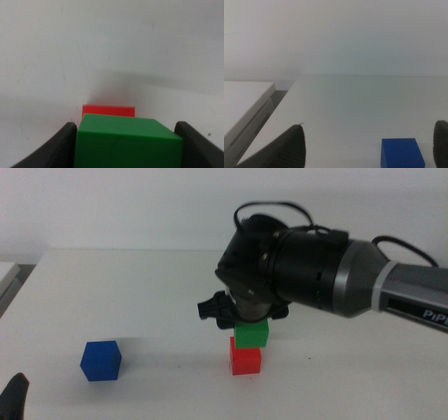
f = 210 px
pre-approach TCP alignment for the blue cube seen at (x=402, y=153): 52 millimetres to the right / 121 millimetres down
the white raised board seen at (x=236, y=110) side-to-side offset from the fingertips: 280 millimetres to the left
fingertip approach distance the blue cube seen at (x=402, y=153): 137 millimetres
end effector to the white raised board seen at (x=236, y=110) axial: 316 millimetres
